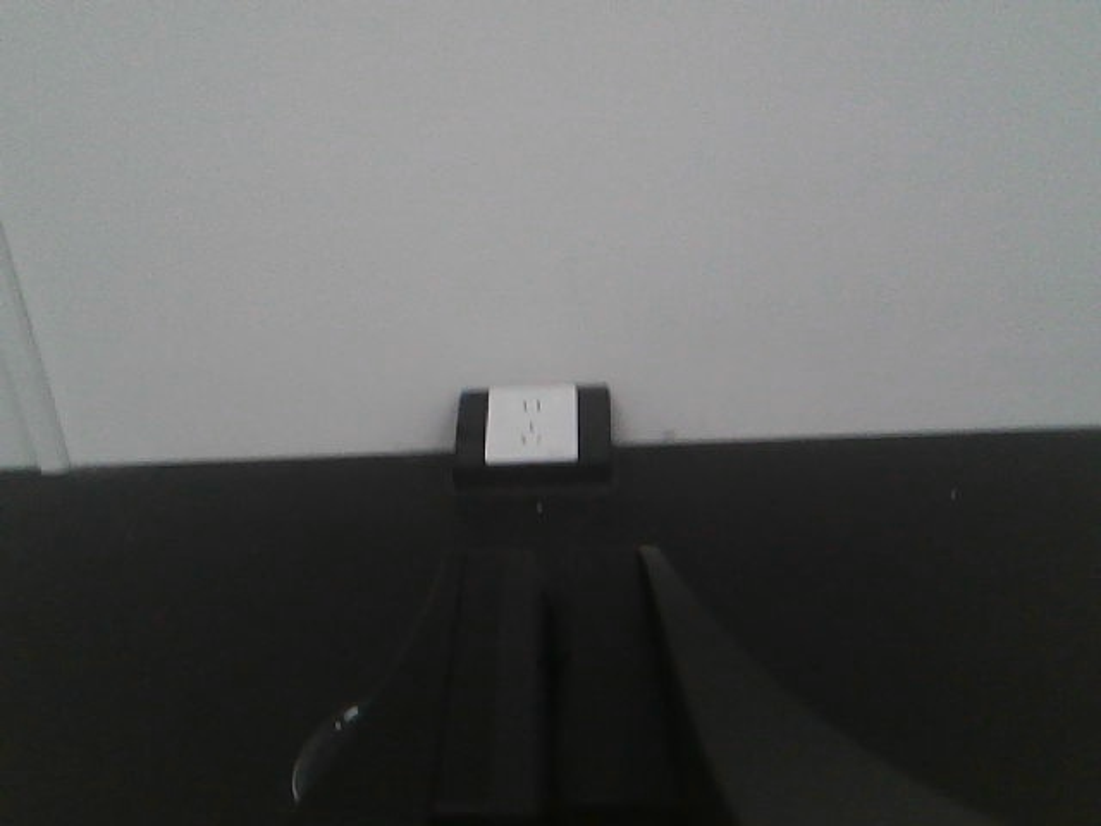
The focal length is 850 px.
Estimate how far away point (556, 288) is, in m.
0.794
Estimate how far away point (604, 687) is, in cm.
9.0
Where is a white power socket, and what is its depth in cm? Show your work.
Pixel: (534, 420)
Opposite edges: (487, 424), (577, 424)
Size in the image = 577 − 487 = 90 px
Physical size ≈ 8.4 cm
Distance from the camera = focal length × physical size / size in the image = 850 × 8.4 / 90 = 79.3 cm
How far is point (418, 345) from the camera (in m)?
0.821
